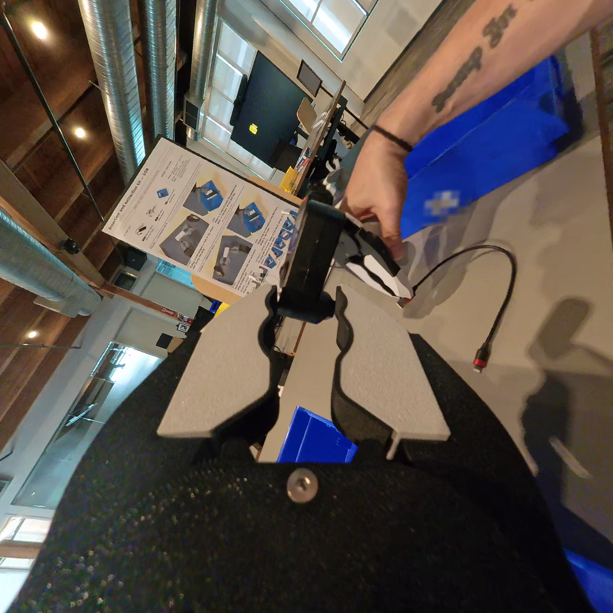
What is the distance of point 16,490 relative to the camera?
474.6cm

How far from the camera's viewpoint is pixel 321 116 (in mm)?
2814

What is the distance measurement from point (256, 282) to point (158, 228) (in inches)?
10.61

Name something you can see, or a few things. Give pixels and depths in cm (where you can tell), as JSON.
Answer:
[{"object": "plug", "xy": [402, 302]}, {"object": "instruction poster", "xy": [199, 215], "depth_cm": 65.2}, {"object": "black USB hub", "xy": [308, 245], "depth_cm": 12.4}, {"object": "grey table", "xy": [547, 232], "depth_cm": 28.3}, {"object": "big blue bin", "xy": [481, 149], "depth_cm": 32.1}]

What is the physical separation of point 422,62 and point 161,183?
424.9 centimetres

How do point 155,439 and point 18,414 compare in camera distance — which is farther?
point 18,414

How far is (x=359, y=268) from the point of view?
13.64 inches

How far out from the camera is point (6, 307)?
3819 millimetres

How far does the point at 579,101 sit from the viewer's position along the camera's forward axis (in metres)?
0.320

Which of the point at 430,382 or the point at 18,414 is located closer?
the point at 430,382

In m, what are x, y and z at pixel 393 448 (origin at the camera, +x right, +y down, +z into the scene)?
(0.021, 0.034, 0.062)

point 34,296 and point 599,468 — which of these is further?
point 34,296

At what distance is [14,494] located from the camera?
4.728 metres

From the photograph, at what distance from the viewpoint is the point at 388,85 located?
4141mm

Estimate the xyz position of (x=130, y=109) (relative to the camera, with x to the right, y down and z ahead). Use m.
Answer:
(-2.286, -2.569, 3.345)

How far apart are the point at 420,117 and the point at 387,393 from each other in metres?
0.290

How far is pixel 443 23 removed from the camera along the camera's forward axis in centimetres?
323.7

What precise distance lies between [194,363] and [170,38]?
15.979ft
